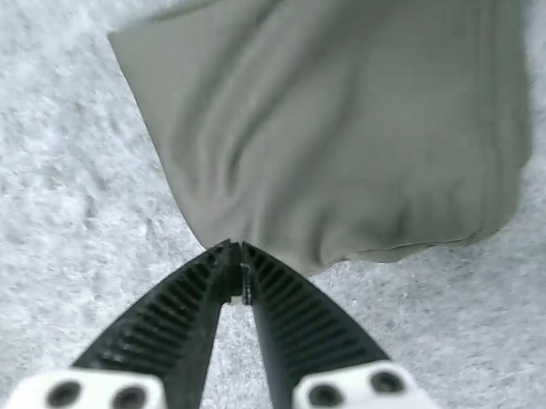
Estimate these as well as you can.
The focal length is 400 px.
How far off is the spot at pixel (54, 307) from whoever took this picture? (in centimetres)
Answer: 24.9 centimetres
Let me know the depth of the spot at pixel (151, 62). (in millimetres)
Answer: 190 millimetres
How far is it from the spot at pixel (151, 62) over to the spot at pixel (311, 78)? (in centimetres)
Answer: 7.7 centimetres
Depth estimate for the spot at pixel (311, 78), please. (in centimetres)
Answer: 18.5 centimetres
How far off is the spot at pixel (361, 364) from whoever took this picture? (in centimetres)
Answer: 8.3 centimetres
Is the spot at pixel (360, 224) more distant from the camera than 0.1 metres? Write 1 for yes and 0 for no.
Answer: 1
